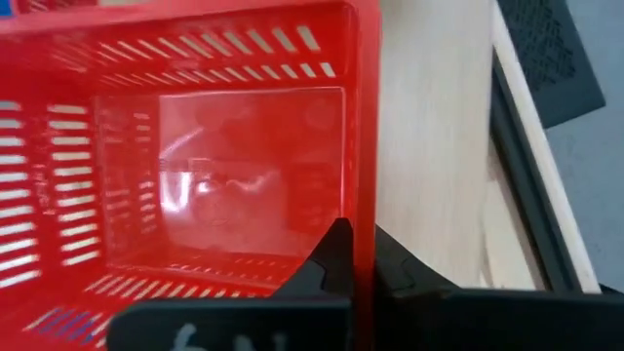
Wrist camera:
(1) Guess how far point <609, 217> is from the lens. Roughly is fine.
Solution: Maybe 92 centimeters.
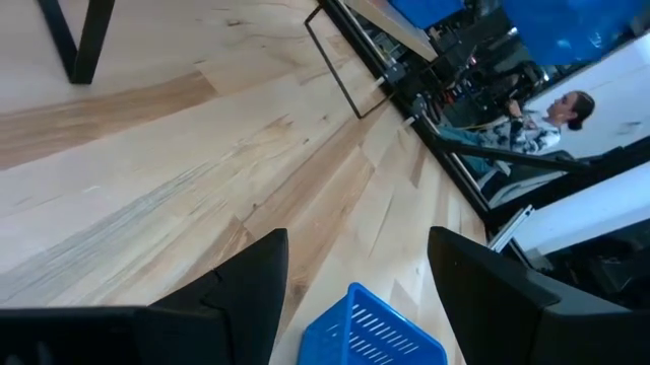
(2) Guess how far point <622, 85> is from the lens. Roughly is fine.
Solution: Maybe 325 centimeters.
